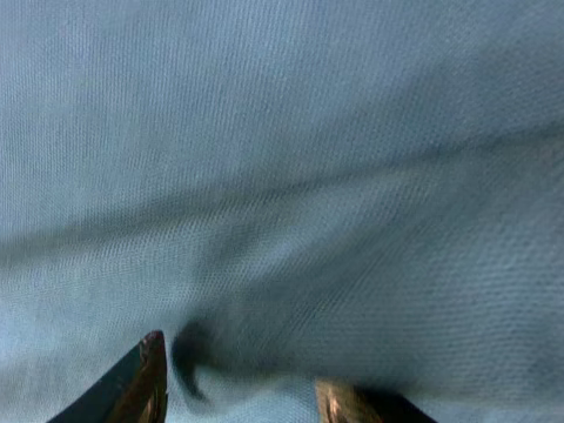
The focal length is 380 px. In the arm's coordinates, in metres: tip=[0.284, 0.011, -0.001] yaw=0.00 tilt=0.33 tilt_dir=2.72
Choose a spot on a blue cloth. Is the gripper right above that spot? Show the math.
Blue cloth: pixel (321, 172)
Spot straight below the gripper: (257, 332)
Gap right in the picture ≈ 0.013 m
Gap up in the picture ≈ 0.043 m
Picture right, in the arm's axes = (cos(yaw), sin(yaw)) = (cos(0.00), sin(0.00)) = (1.000, 0.000)
Picture up, in the arm's axes = (-sin(yaw), cos(yaw)) = (0.000, 1.000)
Move = gap right · picture right + gap up · picture up = 0.013 · (1.000, 0.000) + 0.043 · (0.000, 1.000) = (0.013, 0.043) m
New position = tip + move = (0.284, 0.011) + (0.013, 0.043) = (0.297, 0.054) m
Length of the move = √(0.013² + 0.043²) = 0.045 m
Lined up (within 0.02 m)? 0.045 ≥ 0.02, so no
